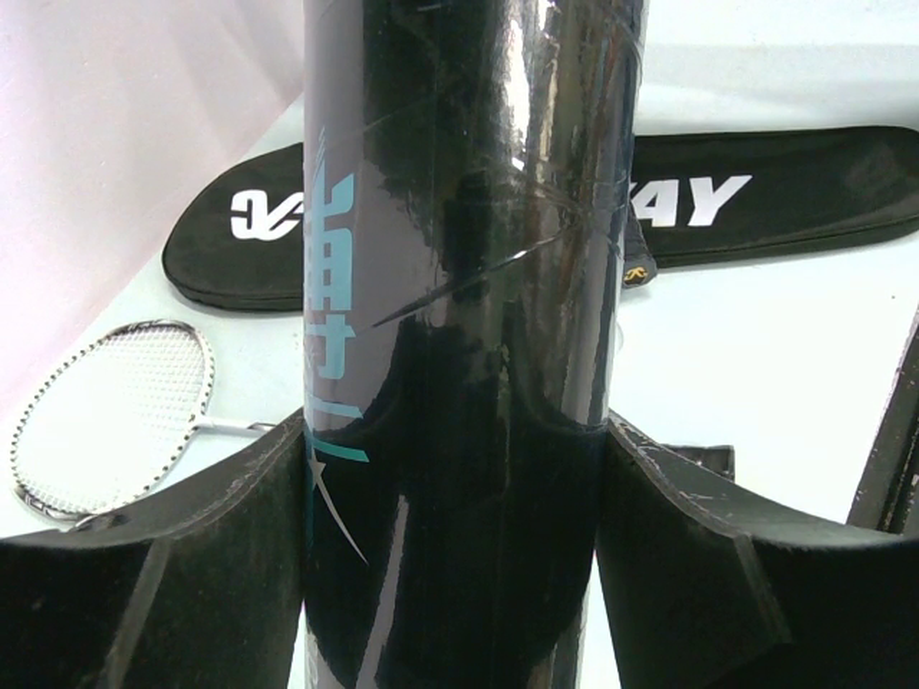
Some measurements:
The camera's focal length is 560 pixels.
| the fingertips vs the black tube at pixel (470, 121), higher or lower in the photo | lower |
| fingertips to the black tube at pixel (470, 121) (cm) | 8.1 |
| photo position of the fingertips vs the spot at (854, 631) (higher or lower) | higher |
